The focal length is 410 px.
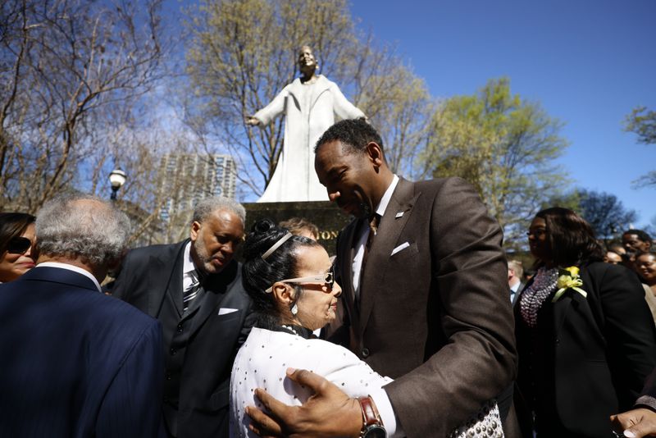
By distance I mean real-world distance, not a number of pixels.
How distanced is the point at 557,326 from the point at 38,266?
317cm

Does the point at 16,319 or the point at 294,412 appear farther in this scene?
the point at 16,319

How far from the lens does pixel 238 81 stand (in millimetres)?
16750

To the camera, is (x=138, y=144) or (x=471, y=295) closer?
(x=471, y=295)

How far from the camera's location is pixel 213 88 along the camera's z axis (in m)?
17.0

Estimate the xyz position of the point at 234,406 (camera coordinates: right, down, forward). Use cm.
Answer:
(-35, 70, 153)

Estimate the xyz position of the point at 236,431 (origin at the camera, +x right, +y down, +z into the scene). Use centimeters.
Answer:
(-34, 79, 151)

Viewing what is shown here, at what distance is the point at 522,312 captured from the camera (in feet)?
10.9

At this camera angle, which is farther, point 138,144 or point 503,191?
point 503,191

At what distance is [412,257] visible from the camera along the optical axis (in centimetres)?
160

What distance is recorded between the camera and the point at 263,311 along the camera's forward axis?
5.86 feet

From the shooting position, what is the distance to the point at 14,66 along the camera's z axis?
7410 millimetres

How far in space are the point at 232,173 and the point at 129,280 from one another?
1506 centimetres

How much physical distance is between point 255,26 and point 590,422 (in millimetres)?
16967

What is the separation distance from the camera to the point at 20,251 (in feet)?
9.71

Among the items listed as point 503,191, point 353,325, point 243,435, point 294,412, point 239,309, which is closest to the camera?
point 294,412

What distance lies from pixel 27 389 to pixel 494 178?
87.7ft

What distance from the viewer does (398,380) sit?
1217mm

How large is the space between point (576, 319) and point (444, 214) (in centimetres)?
202

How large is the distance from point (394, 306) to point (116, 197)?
41.8 ft

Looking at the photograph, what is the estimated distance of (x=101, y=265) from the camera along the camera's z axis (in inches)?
68.7

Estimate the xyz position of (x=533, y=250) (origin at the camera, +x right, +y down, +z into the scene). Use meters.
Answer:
(1.73, 0.27, 3.44)

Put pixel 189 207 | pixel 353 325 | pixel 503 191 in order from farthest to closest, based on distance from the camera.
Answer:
pixel 503 191
pixel 189 207
pixel 353 325
